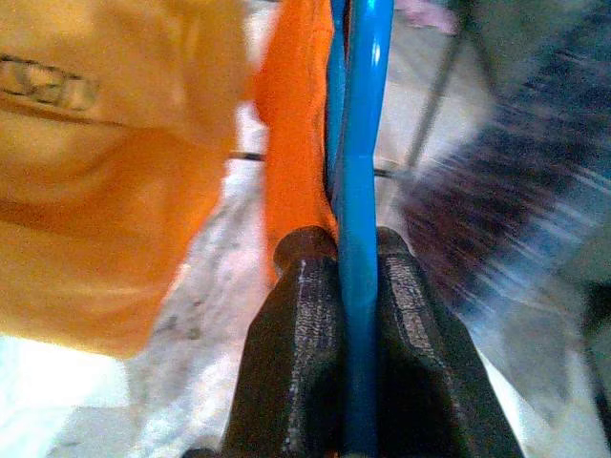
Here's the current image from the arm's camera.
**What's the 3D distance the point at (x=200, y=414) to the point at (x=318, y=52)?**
approx. 690 millimetres

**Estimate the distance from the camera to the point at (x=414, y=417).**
approx. 57 millimetres

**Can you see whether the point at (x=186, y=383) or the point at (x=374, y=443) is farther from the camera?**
the point at (x=186, y=383)

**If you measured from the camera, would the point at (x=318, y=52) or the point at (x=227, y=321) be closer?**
the point at (x=318, y=52)

